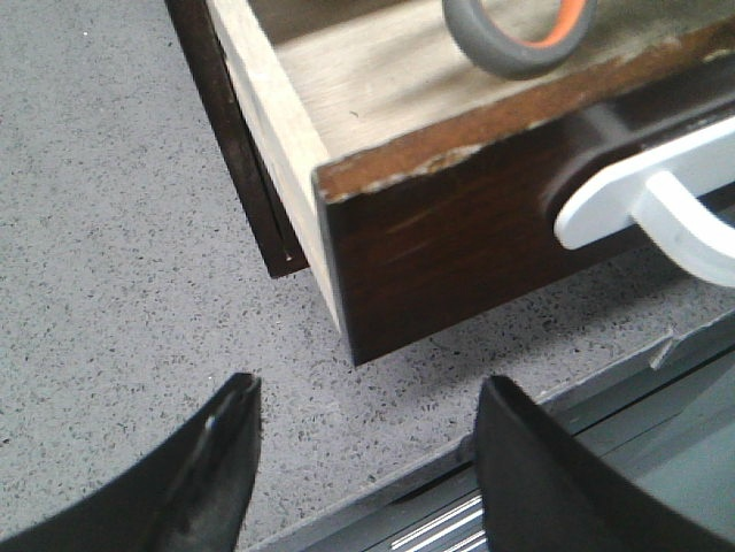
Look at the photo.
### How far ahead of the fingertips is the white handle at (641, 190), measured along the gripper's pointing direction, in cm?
3.5 cm

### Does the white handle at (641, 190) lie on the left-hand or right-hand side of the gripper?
Right

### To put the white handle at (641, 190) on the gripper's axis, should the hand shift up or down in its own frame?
Up

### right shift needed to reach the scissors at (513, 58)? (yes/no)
Yes

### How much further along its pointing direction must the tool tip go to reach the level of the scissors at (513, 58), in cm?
8.7 cm

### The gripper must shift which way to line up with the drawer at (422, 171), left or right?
Right

